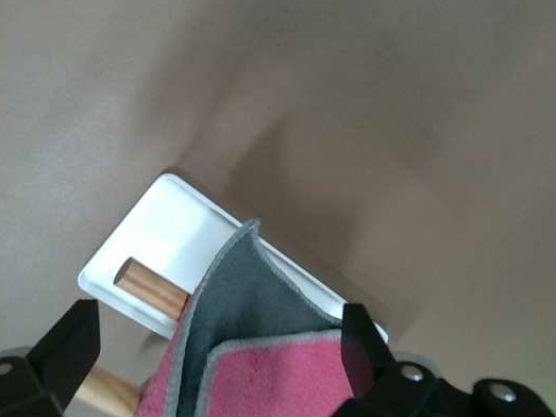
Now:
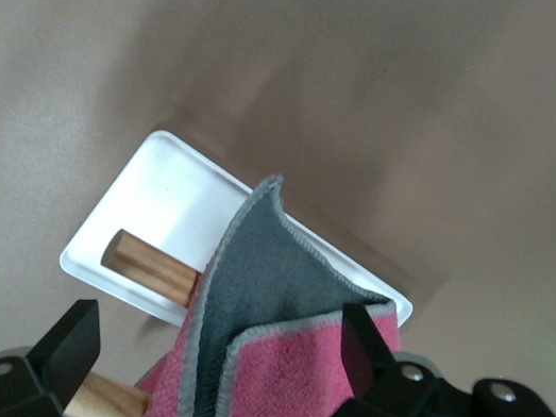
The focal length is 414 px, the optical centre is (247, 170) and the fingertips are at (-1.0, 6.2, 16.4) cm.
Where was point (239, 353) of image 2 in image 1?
[217, 360]
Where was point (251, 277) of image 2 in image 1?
[232, 300]
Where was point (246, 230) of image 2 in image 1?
[229, 262]
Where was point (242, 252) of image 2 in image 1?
[226, 280]
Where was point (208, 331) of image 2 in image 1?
[194, 342]
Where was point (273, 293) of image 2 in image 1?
[250, 314]
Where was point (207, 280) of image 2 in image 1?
[194, 300]
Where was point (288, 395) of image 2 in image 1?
[255, 397]
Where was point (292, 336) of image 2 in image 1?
[261, 350]
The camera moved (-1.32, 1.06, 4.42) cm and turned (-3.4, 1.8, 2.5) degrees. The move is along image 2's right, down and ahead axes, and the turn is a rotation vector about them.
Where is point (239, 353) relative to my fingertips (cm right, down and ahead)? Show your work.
Match in image 1: (217, 360)
Lens distortion: small
Corrected for the turn = (217, 360) rotated by (3.4, -1.8, -2.5) degrees = (212, 333)
Disparity in x = 212 - 239 = -27 px
Pixels from centre = 212 - 247 = -35 px
Depth = (focal length * move right - pixels from centre * move ahead) / disparity = (414 * (-1.32) - (-35) * 4.42) / (-27) = (-546.48 - (-154.7)) / (-27) = -391.78 / (-27) = 14.5 cm
Right of the camera = (x - centre x) * depth / focal length = (239 - 247) * 14.5 / 414 = -0.3 cm
Down from the camera = (y - centre y) * depth / focal length = (353 - 170) * 14.5 / 414 = 6.4 cm
Offset = (right, down, depth) - fingertips = (-0.3, 6.4, 14.5) - (-1.0, 6.2, 16.4) = (0.7, 0.2, -1.9) cm
If I closed now, would that point be between the fingertips? yes
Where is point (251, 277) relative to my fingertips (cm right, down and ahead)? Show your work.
Match in image 1: (232, 300)
Lens distortion: small
Corrected for the turn = (232, 300) rotated by (3.4, -1.8, -2.5) degrees = (224, 274)
Disparity in x = 224 - 251 = -27 px
Pixels from centre = 224 - 247 = -23 px
Depth = (focal length * move right - pixels from centre * move ahead) / disparity = (414 * (-1.32) - (-23) * 4.42) / (-27) = (-546.48 - (-101.66)) / (-27) = -444.82 / (-27) = 16.5 cm
Right of the camera = (x - centre x) * depth / focal length = (251 - 247) * 16.5 / 414 = 0.2 cm
Down from the camera = (y - centre y) * depth / focal length = (277 - 170) * 16.5 / 414 = 4.3 cm
Offset = (right, down, depth) - fingertips = (0.2, 4.3, 16.5) - (-1.0, 6.2, 16.4) = (1.2, -1.9, 0.1) cm
If I closed now, would that point be between the fingertips? no
